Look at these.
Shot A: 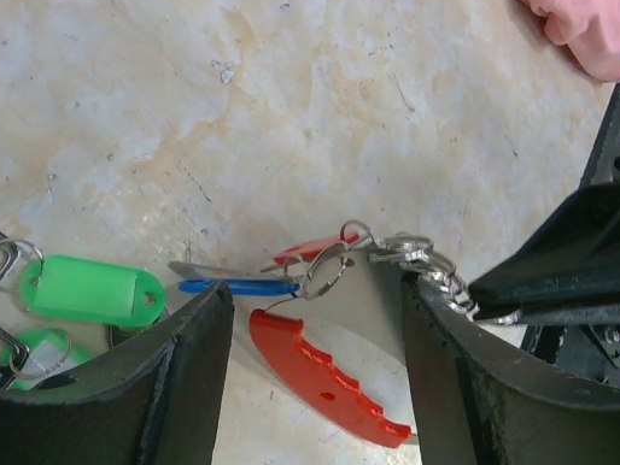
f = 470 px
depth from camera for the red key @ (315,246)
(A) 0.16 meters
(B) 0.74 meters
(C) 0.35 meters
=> A
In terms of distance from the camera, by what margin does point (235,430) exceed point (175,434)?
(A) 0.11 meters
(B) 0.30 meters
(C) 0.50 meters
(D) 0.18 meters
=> A
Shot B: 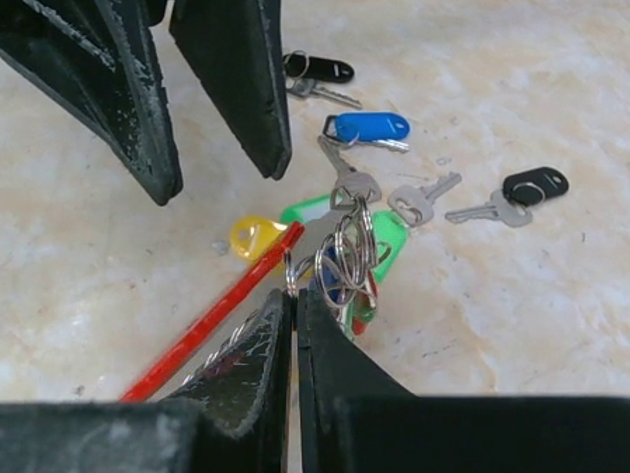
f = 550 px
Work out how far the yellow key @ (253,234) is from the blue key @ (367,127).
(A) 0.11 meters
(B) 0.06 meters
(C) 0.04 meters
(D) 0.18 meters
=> A
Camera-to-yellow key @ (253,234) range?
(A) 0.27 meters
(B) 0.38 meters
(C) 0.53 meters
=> A
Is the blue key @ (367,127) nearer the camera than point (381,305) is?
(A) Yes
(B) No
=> B
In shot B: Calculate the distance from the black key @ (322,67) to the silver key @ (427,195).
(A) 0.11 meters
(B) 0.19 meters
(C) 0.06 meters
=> A
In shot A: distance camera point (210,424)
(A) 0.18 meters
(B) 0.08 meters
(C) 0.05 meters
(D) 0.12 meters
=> D
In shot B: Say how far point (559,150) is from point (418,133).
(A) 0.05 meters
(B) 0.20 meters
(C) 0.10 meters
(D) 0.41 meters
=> C
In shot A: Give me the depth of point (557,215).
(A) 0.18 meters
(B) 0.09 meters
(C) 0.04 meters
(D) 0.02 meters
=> A
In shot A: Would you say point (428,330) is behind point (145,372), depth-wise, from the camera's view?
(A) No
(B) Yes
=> B
